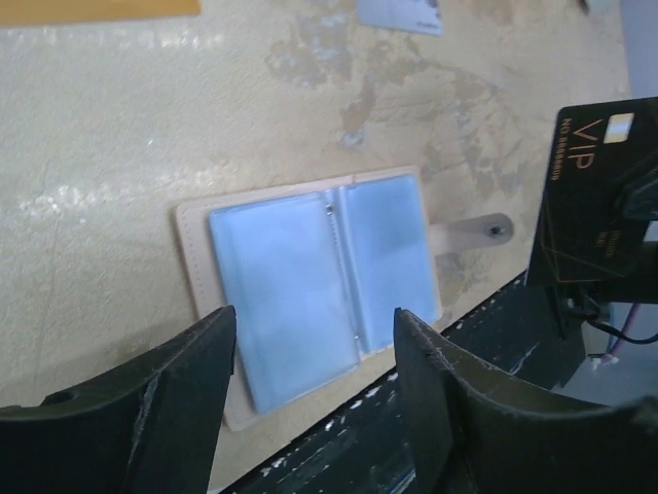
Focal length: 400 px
The approach-axis offset between the TCP and the dark credit card at column 586, row 242 is 4.1 cm.
The sideways correction needed to align the end effector with the dark credit card at column 586, row 242 is 12.2 cm right.
